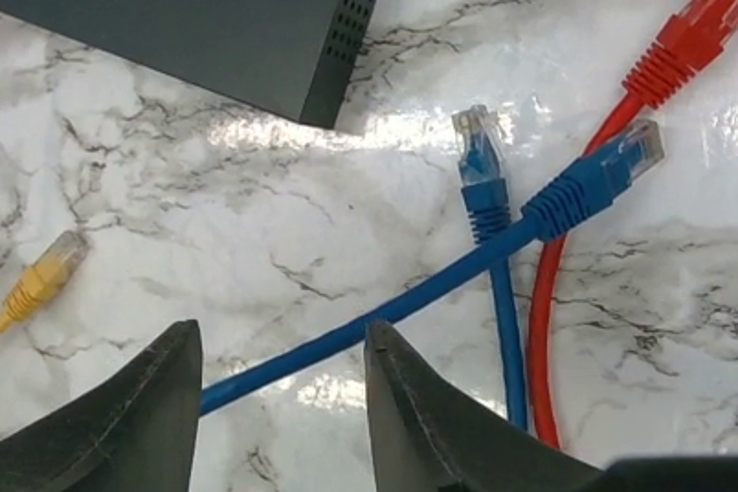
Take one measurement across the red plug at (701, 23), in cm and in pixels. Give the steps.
Real size: about 1.3 cm
Endpoints: (685, 7), (723, 45)
Size in pixels = sqrt((723 - 685)^2 + (45 - 7)^2) = 54 px
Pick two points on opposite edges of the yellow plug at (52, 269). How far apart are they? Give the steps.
Real size: about 4.6 cm
Endpoints: (6, 316), (84, 238)
Size in pixels = sqrt((84 - 6)^2 + (316 - 238)^2) = 110 px
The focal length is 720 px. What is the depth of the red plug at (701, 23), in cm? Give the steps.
Distance from the camera = focal length * real size / size in pixels = 720 * 1.3 / 54 = 17.3 cm
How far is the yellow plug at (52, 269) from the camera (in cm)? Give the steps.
Distance from the camera = focal length * real size / size in pixels = 720 * 4.6 / 110 = 30.1 cm
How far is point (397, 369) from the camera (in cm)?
11.5
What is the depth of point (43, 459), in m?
0.081
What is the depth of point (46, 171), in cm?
30.0
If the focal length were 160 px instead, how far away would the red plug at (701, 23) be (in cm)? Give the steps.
Distance from the camera = focal length * real size / size in pixels = 160 * 1.3 / 54 = 3.9 cm
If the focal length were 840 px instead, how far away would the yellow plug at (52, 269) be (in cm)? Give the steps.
Distance from the camera = focal length * real size / size in pixels = 840 * 4.6 / 110 = 35.1 cm
